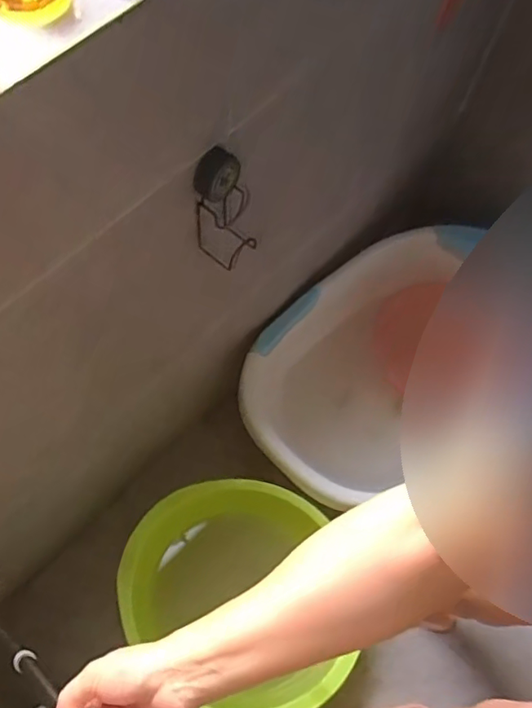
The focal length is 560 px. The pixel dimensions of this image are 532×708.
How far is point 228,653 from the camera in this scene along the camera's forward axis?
1.169 ft

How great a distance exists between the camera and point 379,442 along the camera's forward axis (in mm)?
1464

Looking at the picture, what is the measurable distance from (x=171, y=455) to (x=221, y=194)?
0.738 metres

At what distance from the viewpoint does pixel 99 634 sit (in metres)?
1.199

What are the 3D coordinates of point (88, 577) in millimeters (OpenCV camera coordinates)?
(-431, 549, 1230)

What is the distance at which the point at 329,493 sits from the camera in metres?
1.102

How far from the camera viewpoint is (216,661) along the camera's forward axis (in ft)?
1.175

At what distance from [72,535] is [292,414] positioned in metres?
0.603

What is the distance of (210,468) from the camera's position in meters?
1.377

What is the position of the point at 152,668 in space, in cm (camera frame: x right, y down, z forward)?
(-8.1, 22.7, 35.8)

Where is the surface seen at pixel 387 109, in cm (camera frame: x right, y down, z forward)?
(23.8, -49.1, 137.9)

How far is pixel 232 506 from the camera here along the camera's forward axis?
1134 mm

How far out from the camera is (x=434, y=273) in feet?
4.824

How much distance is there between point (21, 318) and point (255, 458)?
2.855ft

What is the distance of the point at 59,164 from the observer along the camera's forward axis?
22.65 inches

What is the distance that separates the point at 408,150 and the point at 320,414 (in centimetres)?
70.5
